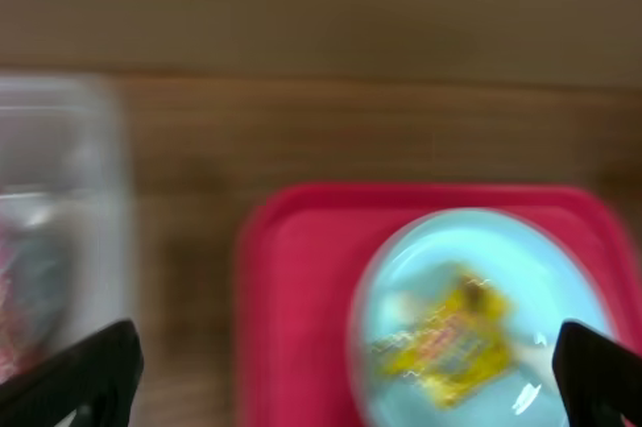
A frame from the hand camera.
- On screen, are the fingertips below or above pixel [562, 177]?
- below
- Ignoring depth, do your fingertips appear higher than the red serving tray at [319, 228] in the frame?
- no
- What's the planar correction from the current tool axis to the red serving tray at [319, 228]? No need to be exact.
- left by 2 cm, then down by 8 cm
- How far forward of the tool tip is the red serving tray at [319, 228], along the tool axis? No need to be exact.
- 18 cm
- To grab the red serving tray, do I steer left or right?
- left
